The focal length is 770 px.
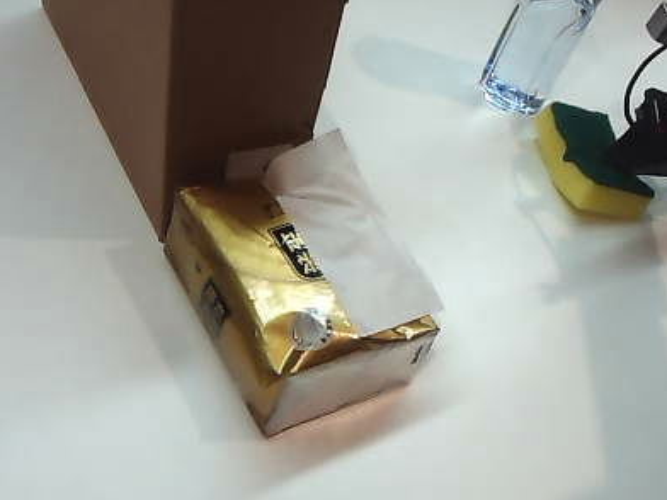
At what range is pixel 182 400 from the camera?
16.45 inches

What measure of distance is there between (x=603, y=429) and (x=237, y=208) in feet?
0.862

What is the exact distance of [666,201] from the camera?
646 mm

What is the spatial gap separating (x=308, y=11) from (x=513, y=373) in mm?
249

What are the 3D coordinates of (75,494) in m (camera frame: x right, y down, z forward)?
(-0.120, 0.115, 0.373)

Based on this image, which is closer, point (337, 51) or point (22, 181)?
point (22, 181)

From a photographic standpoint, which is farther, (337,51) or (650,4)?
(650,4)

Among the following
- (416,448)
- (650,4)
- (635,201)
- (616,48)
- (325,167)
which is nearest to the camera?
(416,448)

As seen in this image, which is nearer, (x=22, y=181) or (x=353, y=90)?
(x=22, y=181)

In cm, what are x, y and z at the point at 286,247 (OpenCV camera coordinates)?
(-2.5, -0.1, 42.0)

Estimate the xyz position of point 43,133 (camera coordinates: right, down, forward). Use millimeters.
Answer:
(-182, -73, 520)

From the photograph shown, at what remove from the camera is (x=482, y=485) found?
0.423 meters

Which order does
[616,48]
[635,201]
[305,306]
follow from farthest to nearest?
[616,48] → [635,201] → [305,306]

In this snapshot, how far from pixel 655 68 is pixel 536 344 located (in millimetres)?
435

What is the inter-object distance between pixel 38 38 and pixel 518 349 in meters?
0.396

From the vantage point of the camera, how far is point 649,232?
613mm

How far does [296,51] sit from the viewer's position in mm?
415

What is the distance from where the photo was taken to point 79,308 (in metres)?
0.441

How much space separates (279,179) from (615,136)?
1.259 feet

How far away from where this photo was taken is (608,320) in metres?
0.534

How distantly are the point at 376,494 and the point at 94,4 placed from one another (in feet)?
1.056

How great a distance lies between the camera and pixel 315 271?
1.361 ft

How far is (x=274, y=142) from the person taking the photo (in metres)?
0.460
